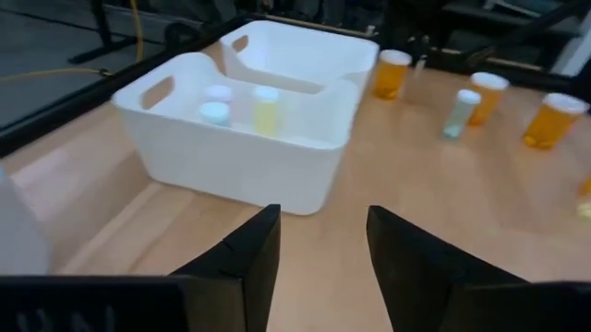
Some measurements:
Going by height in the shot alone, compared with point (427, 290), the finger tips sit higher.
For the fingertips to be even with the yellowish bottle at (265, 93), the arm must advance 22.4 cm.
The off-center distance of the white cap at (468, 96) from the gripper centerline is 20.4 cm to the right.
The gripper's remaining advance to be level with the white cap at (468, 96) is 28.8 cm.
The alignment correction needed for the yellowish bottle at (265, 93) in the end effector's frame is 4.5 cm to the left and 2.3 cm up.
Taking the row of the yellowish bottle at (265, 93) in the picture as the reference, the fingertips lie below it.
